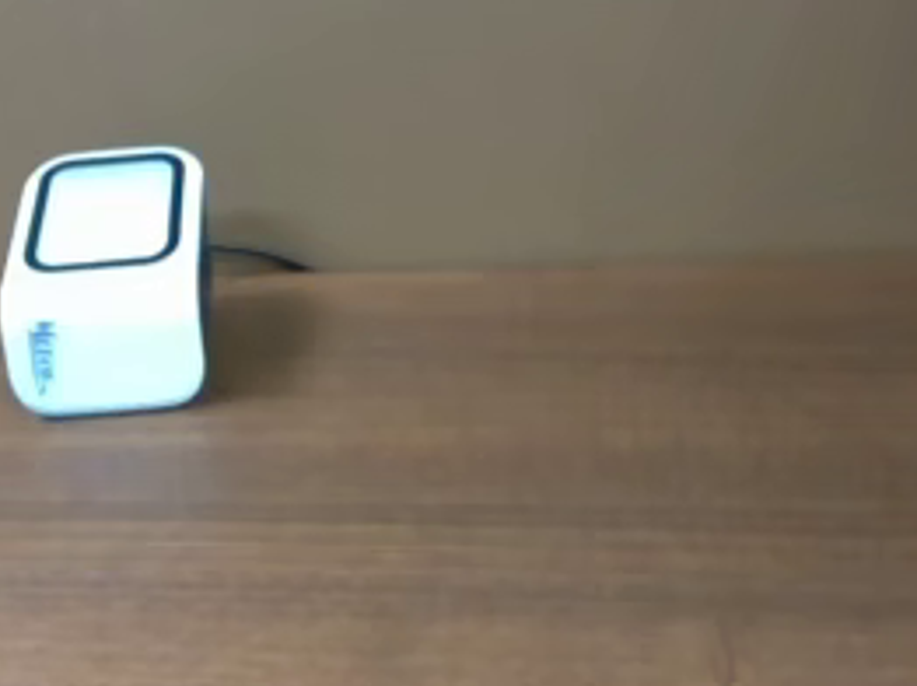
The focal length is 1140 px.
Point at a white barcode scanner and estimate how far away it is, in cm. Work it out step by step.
Location: (103, 288)
Edges: (1, 281), (208, 281)
Apparent size = 208 - 1 = 207 px
Physical size ≈ 9.4 cm
Distance from the camera = focal length · physical size / apparent size = 1140 · 9.4 / 207 = 51.8 cm
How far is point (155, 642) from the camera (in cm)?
38.0
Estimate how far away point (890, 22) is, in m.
0.557
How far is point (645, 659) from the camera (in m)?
0.356
